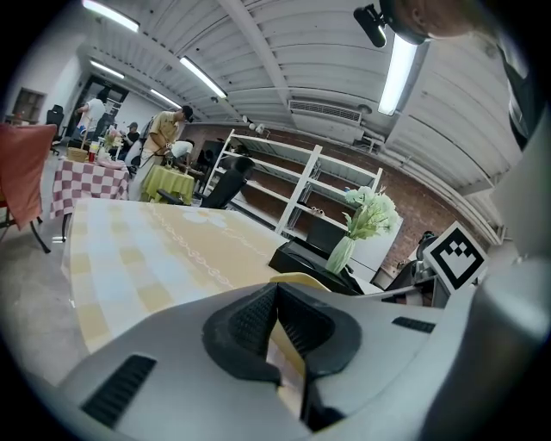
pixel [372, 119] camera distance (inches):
59.3
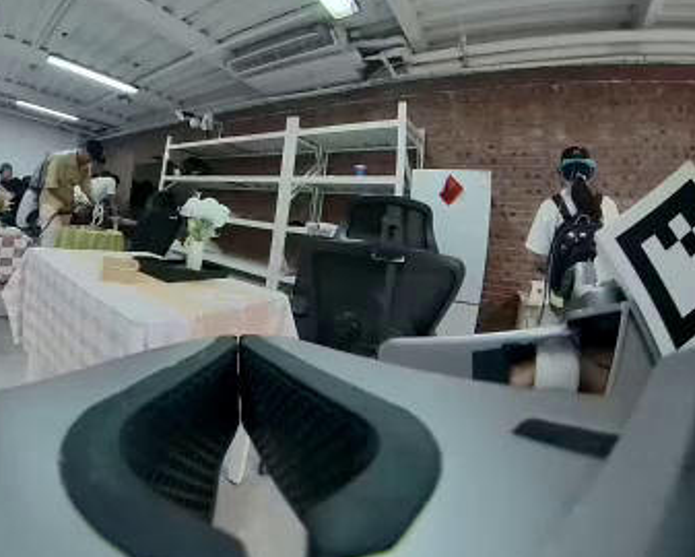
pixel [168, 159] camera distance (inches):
127.9
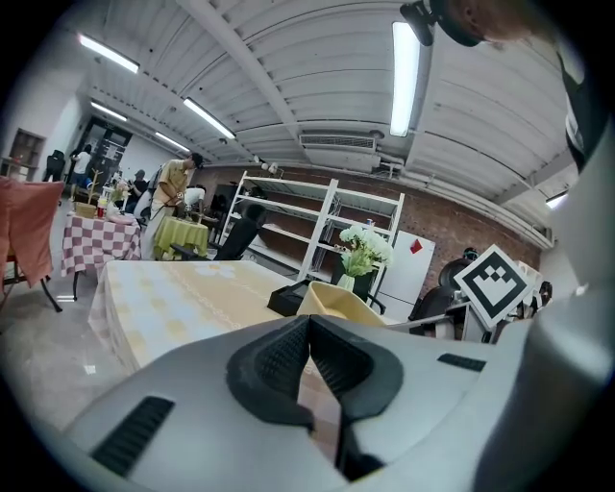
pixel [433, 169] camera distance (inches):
72.9
